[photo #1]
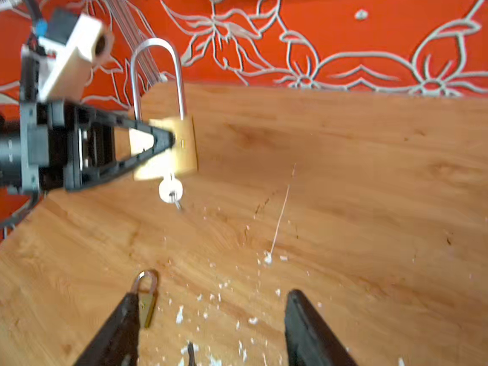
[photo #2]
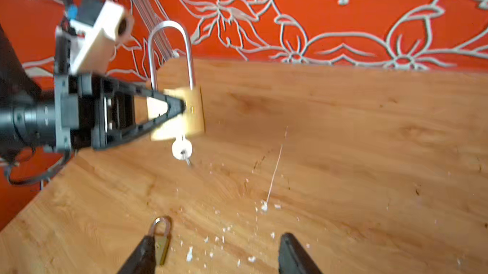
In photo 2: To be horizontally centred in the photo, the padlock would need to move right.
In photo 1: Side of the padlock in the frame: left.
